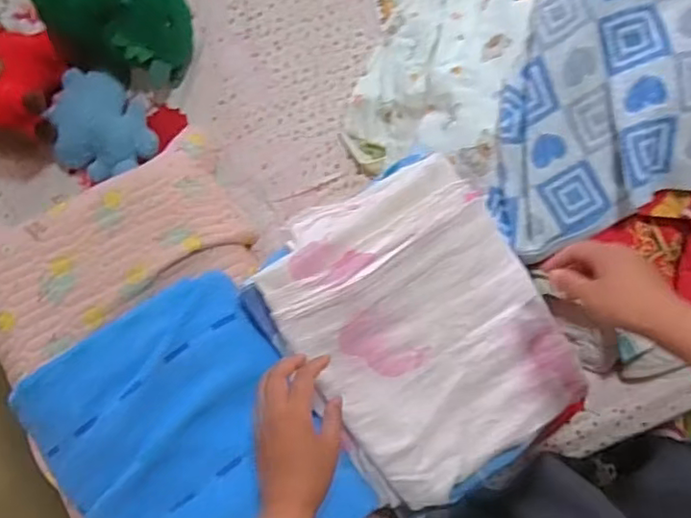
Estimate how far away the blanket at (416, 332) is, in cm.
68.4
